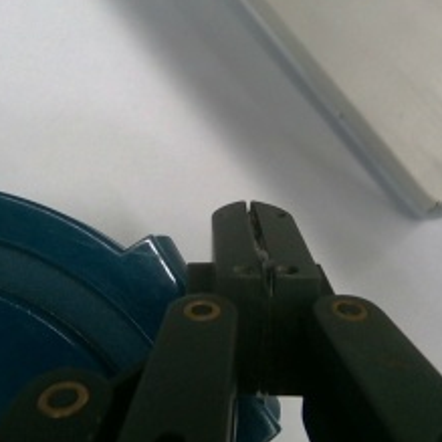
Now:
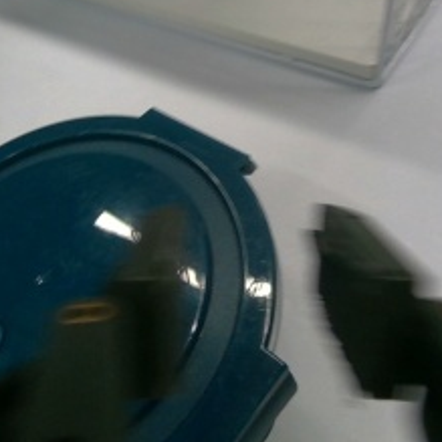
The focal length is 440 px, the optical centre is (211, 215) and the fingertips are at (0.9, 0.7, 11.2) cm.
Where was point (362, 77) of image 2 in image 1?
[419, 205]
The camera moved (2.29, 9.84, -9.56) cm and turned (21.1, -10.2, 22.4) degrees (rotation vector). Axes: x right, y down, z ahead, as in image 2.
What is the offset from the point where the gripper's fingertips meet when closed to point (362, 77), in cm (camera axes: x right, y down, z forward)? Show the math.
Match in image 1: (419, 205)
Lens distortion: small
Corrected for the turn = (419, 205) rotated by (-21.1, 10.2, -22.4) degrees = (541, 268)
Shift in y = 268 - 77 = 191 px
Pixels from centre = 268 - 215 = 53 px
Depth = (focal length * move down - pixels from centre * move ahead) / shift = (440 * 9.84 - 53 * (-9.56)) / 191 = (4329.6 - (-506.68)) / 191 = 4836.28 / 191 = 25.3 cm
Right of the camera = (x - centre x) * depth / focal length = (362 - 211) * 25.3 / 440 = 8.7 cm
Down from the camera = (y - centre y) * depth / focal length = (77 - 215) * 25.3 / 440 = -7.9 cm
From the fingertips = (right, down, depth) - fingertips = (8.7, -7.9, 25.3) - (0.9, 0.7, 11.2) = (7.8, -8.6, 14.1) cm
Between the fingers? no
